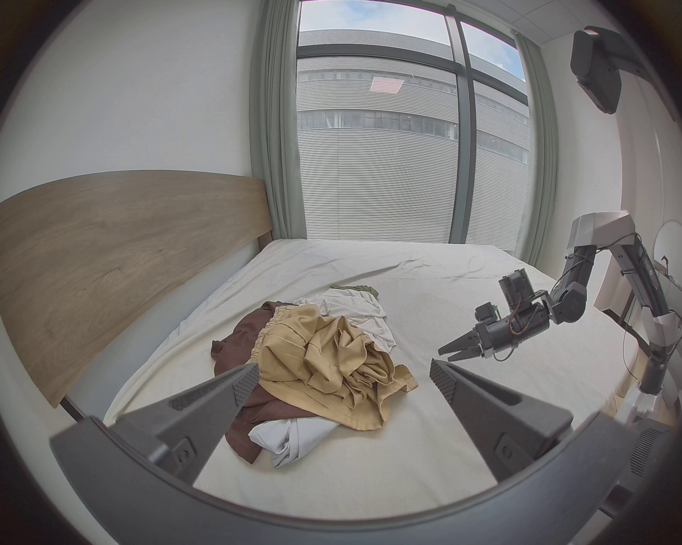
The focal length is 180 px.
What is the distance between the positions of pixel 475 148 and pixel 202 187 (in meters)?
1.88

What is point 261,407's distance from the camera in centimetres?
24.1

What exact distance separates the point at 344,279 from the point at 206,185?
0.73m

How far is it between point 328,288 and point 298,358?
16.58 inches

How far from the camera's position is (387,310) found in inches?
22.92

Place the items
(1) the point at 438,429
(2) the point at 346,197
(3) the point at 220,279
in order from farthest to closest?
(2) the point at 346,197 > (3) the point at 220,279 > (1) the point at 438,429

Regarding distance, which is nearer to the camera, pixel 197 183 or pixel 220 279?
pixel 197 183

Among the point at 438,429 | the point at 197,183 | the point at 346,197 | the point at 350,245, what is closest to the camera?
the point at 438,429

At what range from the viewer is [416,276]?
2.665 ft

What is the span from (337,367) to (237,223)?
90.7 cm

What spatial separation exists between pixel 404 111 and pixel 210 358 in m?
1.89

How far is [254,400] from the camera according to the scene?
250 mm

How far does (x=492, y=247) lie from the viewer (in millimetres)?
1364

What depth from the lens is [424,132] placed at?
47.58 inches

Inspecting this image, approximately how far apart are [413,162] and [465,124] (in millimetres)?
598

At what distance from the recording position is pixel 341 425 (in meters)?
0.26

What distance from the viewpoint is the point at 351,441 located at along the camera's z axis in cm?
23.8

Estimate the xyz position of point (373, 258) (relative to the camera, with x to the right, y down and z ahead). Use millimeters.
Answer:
(183, -85, 1030)

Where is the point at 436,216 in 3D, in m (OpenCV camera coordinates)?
(0.842, -0.502, 1.487)

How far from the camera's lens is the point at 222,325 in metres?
0.47

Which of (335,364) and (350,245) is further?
(350,245)

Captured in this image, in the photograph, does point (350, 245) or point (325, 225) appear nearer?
point (350, 245)

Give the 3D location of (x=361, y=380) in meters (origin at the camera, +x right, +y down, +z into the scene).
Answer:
(0.035, 0.192, 0.298)
